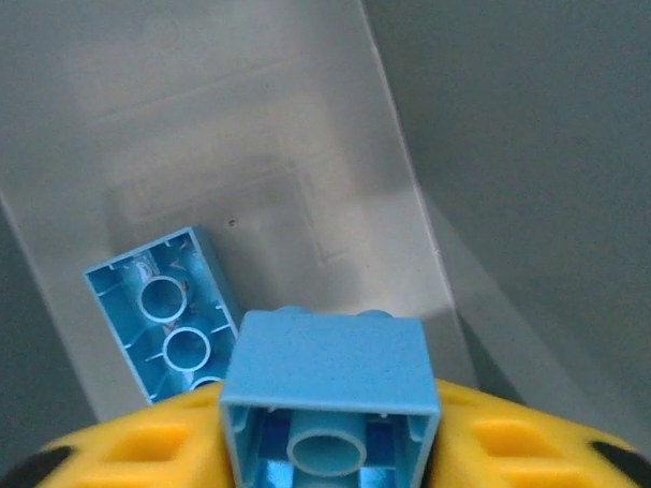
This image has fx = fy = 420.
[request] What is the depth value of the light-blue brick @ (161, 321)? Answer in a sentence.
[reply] Along the camera's viewing axis, the light-blue brick @ (161, 321) is 11.9 cm out.
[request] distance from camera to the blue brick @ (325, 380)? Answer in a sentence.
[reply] In camera coordinates, the blue brick @ (325, 380) has a depth of 6.7 cm.
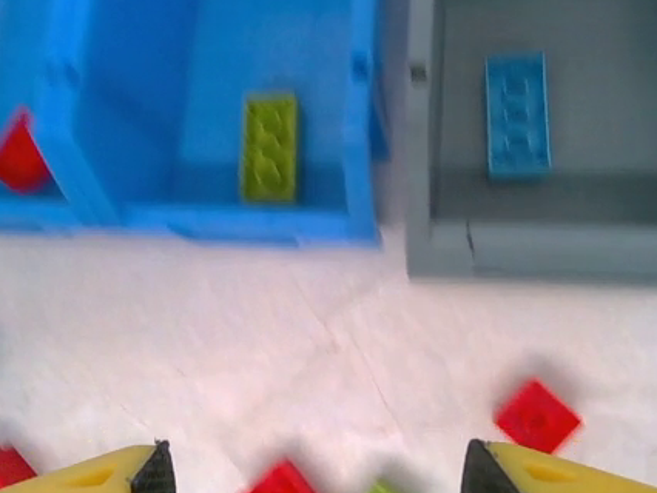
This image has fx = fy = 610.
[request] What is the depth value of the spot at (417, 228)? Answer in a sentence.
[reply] Along the camera's viewing axis, the spot at (417, 228) is 28.6 cm out.
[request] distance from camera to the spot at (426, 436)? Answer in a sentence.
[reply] In camera coordinates, the spot at (426, 436) has a depth of 33.6 cm.
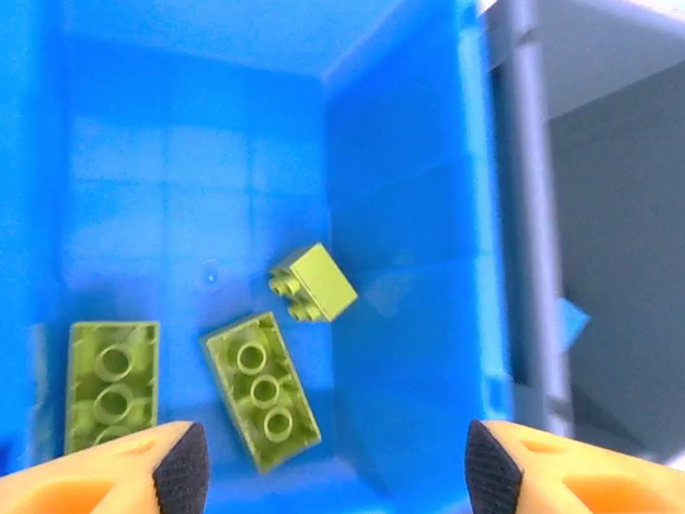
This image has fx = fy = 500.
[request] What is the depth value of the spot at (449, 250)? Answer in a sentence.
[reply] Along the camera's viewing axis, the spot at (449, 250) is 18.4 cm out.
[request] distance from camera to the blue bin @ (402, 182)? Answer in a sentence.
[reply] In camera coordinates, the blue bin @ (402, 182) has a depth of 21.2 cm.
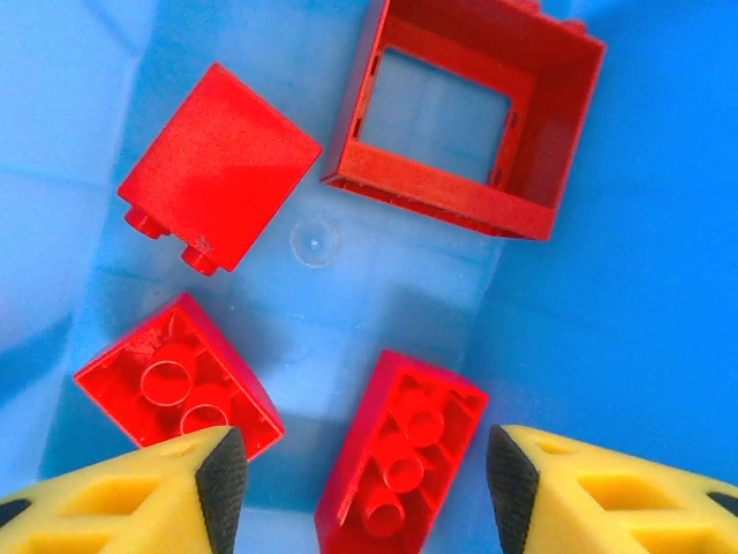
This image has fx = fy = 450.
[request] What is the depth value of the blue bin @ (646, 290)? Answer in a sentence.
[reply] Along the camera's viewing axis, the blue bin @ (646, 290) is 10.0 cm out.
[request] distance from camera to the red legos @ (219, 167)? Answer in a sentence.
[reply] In camera coordinates, the red legos @ (219, 167) has a depth of 10.5 cm.
